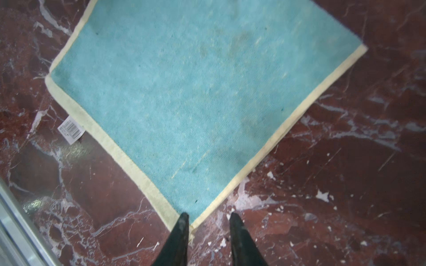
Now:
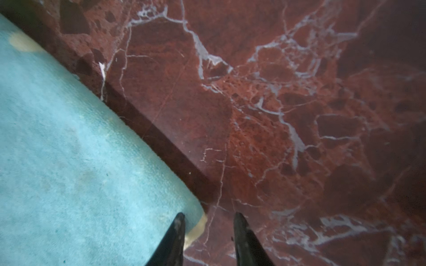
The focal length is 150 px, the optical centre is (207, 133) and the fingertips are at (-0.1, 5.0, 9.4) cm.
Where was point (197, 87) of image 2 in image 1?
out of view
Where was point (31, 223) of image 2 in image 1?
[187, 87]
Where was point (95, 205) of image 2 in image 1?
[248, 61]
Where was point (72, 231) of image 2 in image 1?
[224, 88]
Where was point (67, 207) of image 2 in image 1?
[221, 67]
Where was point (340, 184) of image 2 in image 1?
out of view
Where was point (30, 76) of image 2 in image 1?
out of view
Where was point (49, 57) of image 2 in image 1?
out of view
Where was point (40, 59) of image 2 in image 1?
out of view
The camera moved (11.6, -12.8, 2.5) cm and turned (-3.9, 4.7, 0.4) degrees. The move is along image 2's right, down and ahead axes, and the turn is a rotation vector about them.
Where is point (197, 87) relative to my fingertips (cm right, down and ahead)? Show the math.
Match in image 1: out of view, so can't triangulate
Depth ≈ 10.8 cm
Right of the camera ≈ -0.7 cm
Down from the camera ≈ -3.1 cm
Offset = (right, down, depth) - fingertips = (-0.7, -3.1, 10.8) - (-0.1, 5.0, 9.4) = (-0.6, -8.1, 1.4) cm
Is that point where the fingertips would close? no
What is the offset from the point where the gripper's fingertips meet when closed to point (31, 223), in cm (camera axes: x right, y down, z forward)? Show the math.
Match in image 1: (187, 87)
Lens distortion: small
Without the rotation = (187, 87) rotated by (3.9, -4.7, -0.4) degrees = (173, 75)
Parallax in y = 75 - 223 = -148 px
Pixels from centre = 75 - 133 = -58 px
Depth = (focal length · move down - pixels from centre · move ahead) / parallax = (150 · (-12.8) - (-58) · 2.5) / (-148) = (-1920 - (-145)) / (-148) = -1775 / (-148) = 12.0 cm
Right of the camera ≈ -14.1 cm
Down from the camera ≈ 6.7 cm
Offset = (right, down, depth) - fingertips = (-14.1, 6.7, 12.0) - (-0.1, 5.0, 9.4) = (-14.0, 1.7, 2.6) cm
Is that point where the fingertips would close? no
